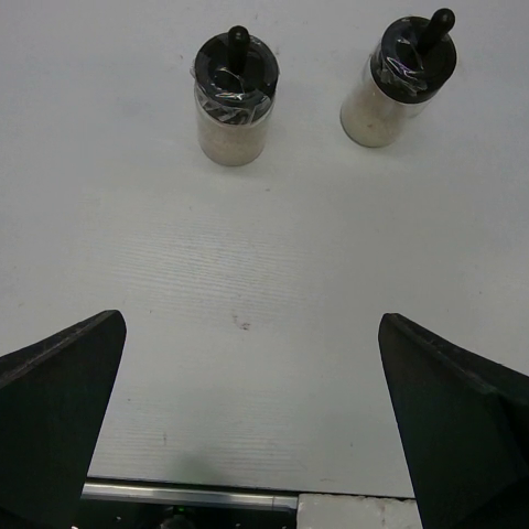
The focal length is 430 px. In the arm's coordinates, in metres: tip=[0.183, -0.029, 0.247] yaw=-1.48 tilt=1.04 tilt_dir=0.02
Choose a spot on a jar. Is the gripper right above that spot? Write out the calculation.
Jar: at (410, 65)
Where the gripper would land: (229, 331)
Gap right in the picture ≈ 0.125 m
Gap up in the picture ≈ 0.194 m
Picture right, in the arm's axes = (cos(yaw), sin(yaw)) = (cos(-1.48), sin(-1.48)) = (0.091, -0.996)
Picture up, in the arm's axes = (-sin(yaw), cos(yaw)) = (0.996, 0.091)
Move = gap right × picture right + gap up × picture up = 0.125 × (0.091, -0.996) + 0.194 × (0.996, 0.091) = (0.205, -0.107) m
Goal = tip + move = (0.183, -0.029) + (0.205, -0.107) = (0.388, -0.136) m
Distance to move = √(0.205² + (-0.107)²) = 0.231 m
Lined up (within 0.02 m)? 0.231 ≥ 0.02, so no
